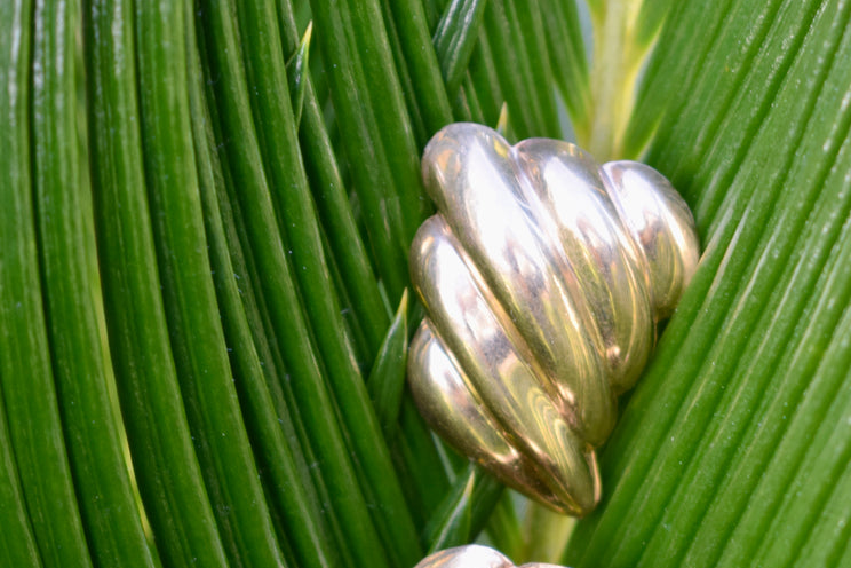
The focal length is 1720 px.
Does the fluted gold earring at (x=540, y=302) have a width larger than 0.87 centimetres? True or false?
True.

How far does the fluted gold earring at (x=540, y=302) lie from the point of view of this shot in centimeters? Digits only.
12.4

